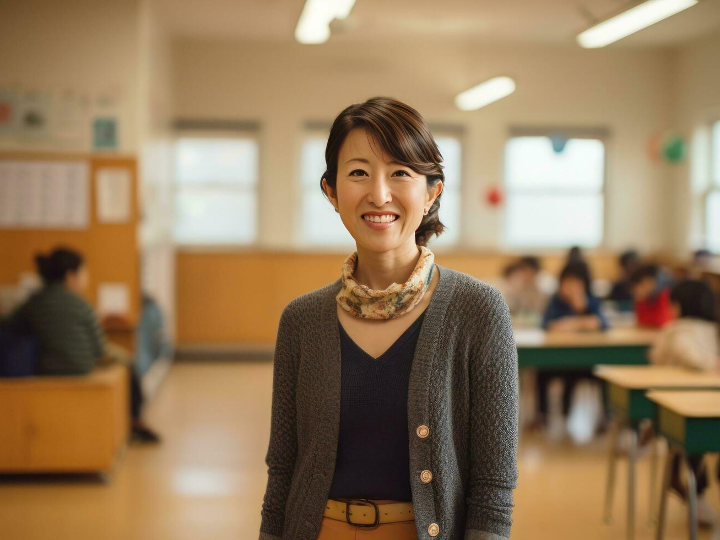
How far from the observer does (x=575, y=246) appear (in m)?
6.69

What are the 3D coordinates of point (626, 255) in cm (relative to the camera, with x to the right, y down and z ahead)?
(245, -13, 758)

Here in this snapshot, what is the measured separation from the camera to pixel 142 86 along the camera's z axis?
236 inches

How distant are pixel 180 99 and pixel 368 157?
299 inches

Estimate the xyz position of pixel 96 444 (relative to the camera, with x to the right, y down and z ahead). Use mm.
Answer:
(-1459, 966, 4601)

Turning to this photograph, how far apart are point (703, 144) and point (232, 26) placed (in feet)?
15.9

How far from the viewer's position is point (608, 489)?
4.10 metres

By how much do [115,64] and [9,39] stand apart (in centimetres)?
69

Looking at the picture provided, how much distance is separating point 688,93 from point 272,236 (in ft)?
15.0

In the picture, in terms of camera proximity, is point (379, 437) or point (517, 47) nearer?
point (379, 437)

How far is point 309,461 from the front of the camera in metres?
1.41

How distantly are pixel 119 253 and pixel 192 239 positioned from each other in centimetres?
330

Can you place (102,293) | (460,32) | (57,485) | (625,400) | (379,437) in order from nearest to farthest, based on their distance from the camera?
(379,437), (625,400), (57,485), (102,293), (460,32)

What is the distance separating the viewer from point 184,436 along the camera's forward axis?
18.4 ft

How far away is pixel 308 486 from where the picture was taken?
1.40 meters

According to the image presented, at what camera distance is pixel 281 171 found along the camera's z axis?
868cm

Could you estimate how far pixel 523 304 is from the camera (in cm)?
659

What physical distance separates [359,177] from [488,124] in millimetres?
7725

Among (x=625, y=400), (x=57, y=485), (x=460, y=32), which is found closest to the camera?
(x=625, y=400)

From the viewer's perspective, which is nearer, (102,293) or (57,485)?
(57,485)

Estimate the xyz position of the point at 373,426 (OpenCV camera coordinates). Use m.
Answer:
(0.02, 0.26, 1.38)

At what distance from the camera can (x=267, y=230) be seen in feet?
28.6

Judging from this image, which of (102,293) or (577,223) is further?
(577,223)
